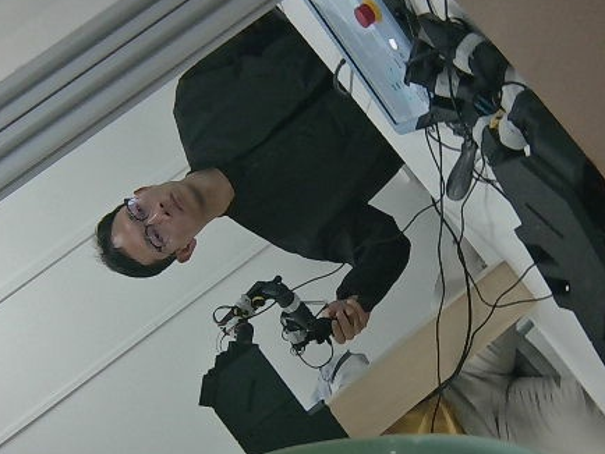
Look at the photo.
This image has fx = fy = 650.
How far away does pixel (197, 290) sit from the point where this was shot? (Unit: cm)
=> 240.1cm
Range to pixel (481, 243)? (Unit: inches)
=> 45.2in
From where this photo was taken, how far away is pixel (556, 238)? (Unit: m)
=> 0.600m
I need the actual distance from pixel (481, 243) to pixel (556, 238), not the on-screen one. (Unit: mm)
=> 555mm
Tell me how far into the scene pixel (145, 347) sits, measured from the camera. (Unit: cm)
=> 236.1cm
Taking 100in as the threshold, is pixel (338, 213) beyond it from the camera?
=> No
